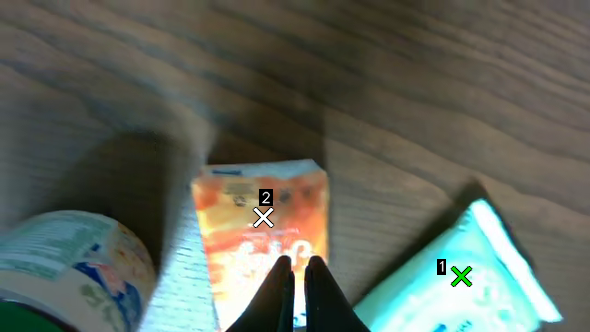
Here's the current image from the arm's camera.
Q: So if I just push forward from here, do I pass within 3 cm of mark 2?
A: yep
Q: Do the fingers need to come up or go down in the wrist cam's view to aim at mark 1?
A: down
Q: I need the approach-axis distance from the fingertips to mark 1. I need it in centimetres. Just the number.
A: 4.0
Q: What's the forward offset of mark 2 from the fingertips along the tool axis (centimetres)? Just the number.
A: 2.3
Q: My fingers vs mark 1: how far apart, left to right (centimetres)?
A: 8.4 right
